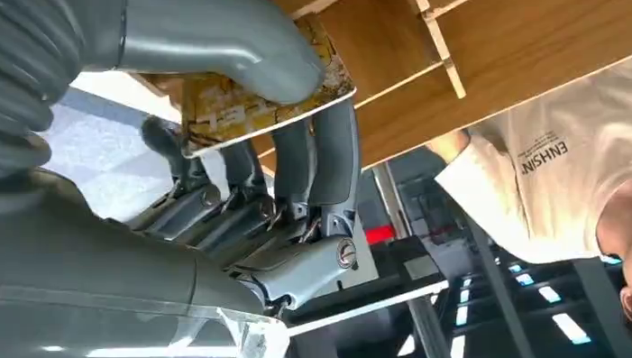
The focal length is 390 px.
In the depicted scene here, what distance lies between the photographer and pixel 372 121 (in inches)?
7.64

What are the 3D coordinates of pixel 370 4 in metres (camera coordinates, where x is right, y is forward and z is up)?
(0.024, 0.166, 0.076)

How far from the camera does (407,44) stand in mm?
157

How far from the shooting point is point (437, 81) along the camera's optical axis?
180 mm

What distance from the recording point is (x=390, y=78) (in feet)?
0.52

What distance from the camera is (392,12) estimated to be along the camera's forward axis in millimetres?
161

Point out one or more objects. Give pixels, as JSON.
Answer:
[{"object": "yellowish card", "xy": [233, 117]}]

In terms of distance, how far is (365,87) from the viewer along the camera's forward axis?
162 mm

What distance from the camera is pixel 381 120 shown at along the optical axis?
0.628 feet

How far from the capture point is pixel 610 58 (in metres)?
0.15
